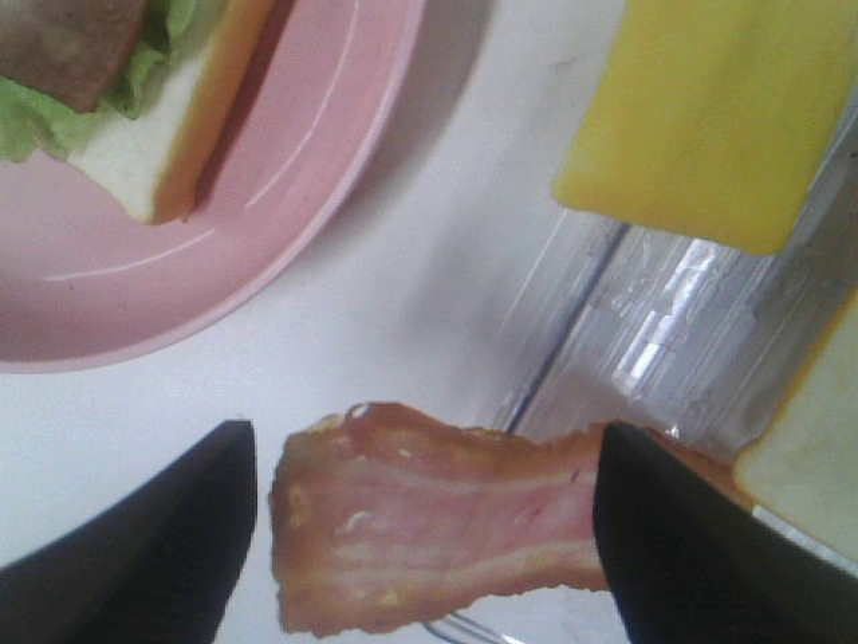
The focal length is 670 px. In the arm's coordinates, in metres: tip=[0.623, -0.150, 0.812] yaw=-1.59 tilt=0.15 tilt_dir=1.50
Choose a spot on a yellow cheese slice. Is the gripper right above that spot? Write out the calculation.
Yellow cheese slice: at (711, 121)
Spot straight below the gripper: (429, 472)
Gap right in the image ≈ 0.046 m
Gap up in the image ≈ 0.060 m
Image right, in the arm's axes = (cos(yaw), sin(yaw)) = (cos(-1.59), sin(-1.59)) = (-0.019, -1.000)
Image up, in the arm's axes = (-sin(yaw), cos(yaw)) = (1.000, -0.019)
Move = gap right · image right + gap up · image up = 0.046 · (-0.019, -1.000) + 0.060 · (1.000, -0.019) = (0.059, -0.047) m
New position = tip + move = (0.623, -0.150) + (0.059, -0.047) = (0.682, -0.197) m
Distance to move = √(0.059² + (-0.047)²) = 0.075 m
Lined up (within 0.02 m)? 0.075 ≥ 0.02, so no
